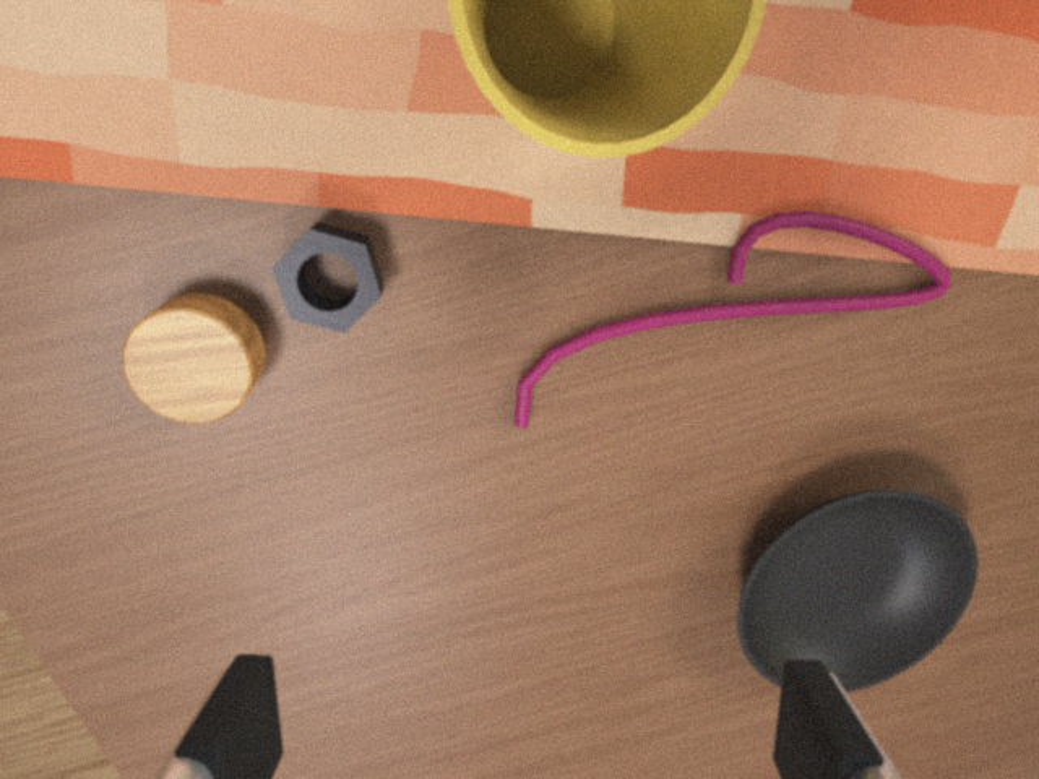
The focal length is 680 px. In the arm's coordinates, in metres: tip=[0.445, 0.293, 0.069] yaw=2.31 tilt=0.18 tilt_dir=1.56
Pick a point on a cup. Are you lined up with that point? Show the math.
Cup: pixel (604, 65)
Where the gripper would land: (477, 393)
Error right in the image ≈ 0.045 m
Error up in the image ≈ 0.119 m
Image right, in the arm's axes = (cos(yaw), sin(yaw)) = (cos(2.31), sin(2.31)) = (-0.674, 0.739)
Image up, in the arm's axes = (-sin(yaw), cos(yaw)) = (-0.739, -0.674)
Move = error right × image right + error up × image up = 0.045 × (-0.674, 0.739) + 0.119 × (-0.739, -0.674) = (-0.118, -0.047) m
Goal = tip + move = (0.445, 0.293) + (-0.118, -0.047) = (0.327, 0.246) m
Length of the move = √((-0.118)² + (-0.047)²) = 0.127 m
Lined up (within 0.02 m)? 0.127 ≥ 0.02, so no
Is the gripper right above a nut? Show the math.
Nut: pixel (312, 301)
Where the gripper would land: (477, 393)
Error right in the image ≈ -0.058 m
Error up in the image ≈ 0.043 m
Image right, in the arm's axes = (cos(yaw), sin(yaw)) = (cos(2.31), sin(2.31)) = (-0.674, 0.739)
Image up, in the arm's axes = (-sin(yaw), cos(yaw)) = (-0.739, -0.674)
Move = error right × image right + error up × image up = -0.058 × (-0.674, 0.739) + 0.043 × (-0.739, -0.674) = (0.007, -0.072) m
Goal = tip + move = (0.445, 0.293) + (0.007, -0.072) = (0.452, 0.221) m
Length of the move = √(0.007² + (-0.072)²) = 0.072 m
Lined up (within 0.02 m)? 0.072 ≥ 0.02, so no
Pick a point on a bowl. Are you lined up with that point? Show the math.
Bowl: pixel (857, 586)
Where the gripper would land: (477, 393)
Error right in the image ≈ 0.181 m
Error up in the image ≈ -0.108 m
Image right, in the arm's axes = (cos(yaw), sin(yaw)) = (cos(2.31), sin(2.31)) = (-0.674, 0.739)
Image up, in the arm's axes = (-sin(yaw), cos(yaw)) = (-0.739, -0.674)
Move = error right × image right + error up × image up = 0.181 × (-0.674, 0.739) + (-0.108) × (-0.739, -0.674) = (-0.042, 0.207) m
Goal = tip + move = (0.445, 0.293) + (-0.042, 0.207) = (0.403, 0.500) m
Length of the move = √((-0.042)² + 0.207²) = 0.211 m
Lined up (within 0.02 m)? 0.211 ≥ 0.02, so no
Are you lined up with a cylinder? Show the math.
Cylinder: pixel (194, 357)
Where the gripper would land: (477, 393)
Error right in the image ≈ -0.097 m
Error up in the image ≈ 0.027 m
Image right, in the arm's axes = (cos(yaw), sin(yaw)) = (cos(2.31), sin(2.31)) = (-0.674, 0.739)
Image up, in the arm's axes = (-sin(yaw), cos(yaw)) = (-0.739, -0.674)
Move = error right × image right + error up × image up = -0.097 × (-0.674, 0.739) + 0.027 × (-0.739, -0.674) = (0.045, -0.090) m
Goal = tip + move = (0.445, 0.293) + (0.045, -0.090) = (0.490, 0.203) m
Length of the move = √(0.045² + (-0.090)²) = 0.101 m
Lined up (within 0.02 m)? 0.101 ≥ 0.02, so no
